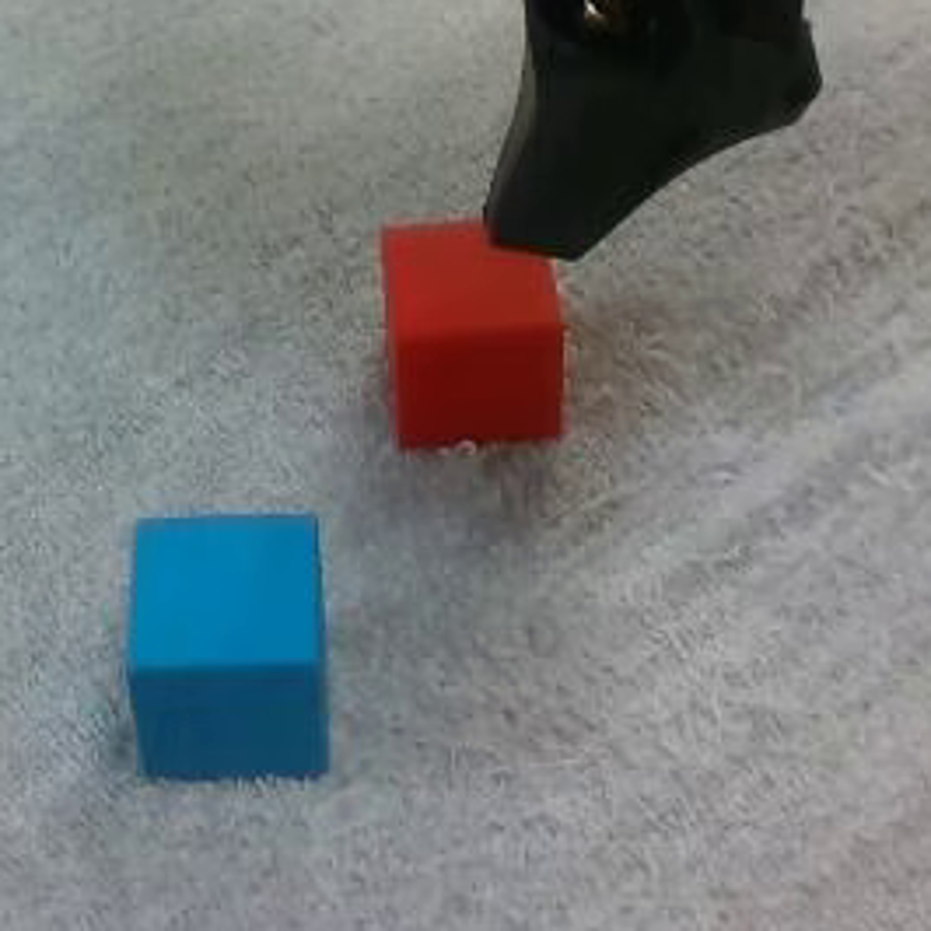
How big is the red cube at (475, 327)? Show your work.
Actual size: about 5.1 cm
Edges: (468, 224), (483, 441)
Size in pixels = sqrt((483 - 468)^2 + (441 - 224)^2) = 218 px
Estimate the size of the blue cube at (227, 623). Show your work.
Actual size: about 5.4 cm
Edges: (227, 516), (227, 778)
Size in pixels = 778 - 516 = 262 px
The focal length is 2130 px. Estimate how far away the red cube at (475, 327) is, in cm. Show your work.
Depth = focal length * actual size / size in pixels = 2130 * 5.1 / 218 = 49.8 cm
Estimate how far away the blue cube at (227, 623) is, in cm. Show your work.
Depth = focal length * actual size / size in pixels = 2130 * 5.4 / 262 = 43.9 cm
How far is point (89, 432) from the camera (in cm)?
52.1
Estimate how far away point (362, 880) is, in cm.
42.7
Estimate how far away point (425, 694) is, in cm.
45.7
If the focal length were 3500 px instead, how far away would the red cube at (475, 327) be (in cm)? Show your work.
Depth = focal length * actual size / size in pixels = 3500 * 5.1 / 218 = 81.9 cm
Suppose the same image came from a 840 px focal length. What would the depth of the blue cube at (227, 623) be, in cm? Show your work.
Depth = focal length * actual size / size in pixels = 840 * 5.4 / 262 = 17.3 cm
